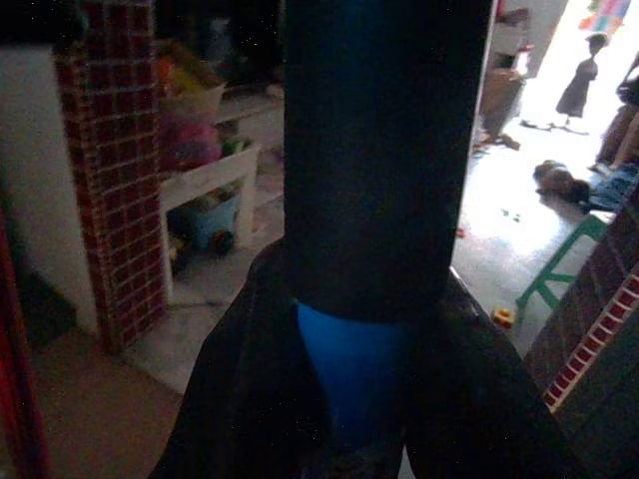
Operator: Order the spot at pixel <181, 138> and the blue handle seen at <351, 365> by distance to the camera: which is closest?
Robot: blue handle seen at <351, 365>
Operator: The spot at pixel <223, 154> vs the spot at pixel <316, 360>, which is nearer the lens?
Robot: spot at pixel <316, 360>
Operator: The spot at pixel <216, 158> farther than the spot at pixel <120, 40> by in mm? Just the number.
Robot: 381
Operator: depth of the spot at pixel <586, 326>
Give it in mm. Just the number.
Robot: 491
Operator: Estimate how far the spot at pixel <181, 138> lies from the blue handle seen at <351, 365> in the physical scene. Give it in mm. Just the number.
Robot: 1048
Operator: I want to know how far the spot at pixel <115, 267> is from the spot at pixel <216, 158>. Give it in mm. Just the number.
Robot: 396
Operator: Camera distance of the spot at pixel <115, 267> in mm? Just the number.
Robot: 877
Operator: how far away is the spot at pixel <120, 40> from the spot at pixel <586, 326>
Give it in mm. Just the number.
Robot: 854
